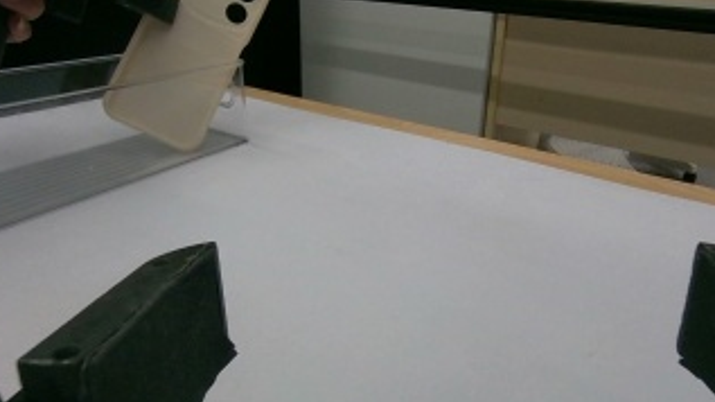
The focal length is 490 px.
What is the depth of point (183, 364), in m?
0.08
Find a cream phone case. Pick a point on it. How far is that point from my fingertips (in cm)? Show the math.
Where the fingertips would meet: pixel (446, 258), depth ≈ 11.2 cm
Cream phone case: pixel (177, 66), depth ≈ 42.1 cm
Ahead = object depth - fingertip depth = 42.1 - 11.2 = 30.9 cm
Right of the fingertips ≈ -20.8 cm
Down from the fingertips ≈ -14.7 cm
Total distance = √(ahead² + right² + down²) = √(30.9² + (-20.8)² + (-14.7)²) = 40.0 cm
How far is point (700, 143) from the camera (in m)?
1.29
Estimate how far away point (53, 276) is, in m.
0.27
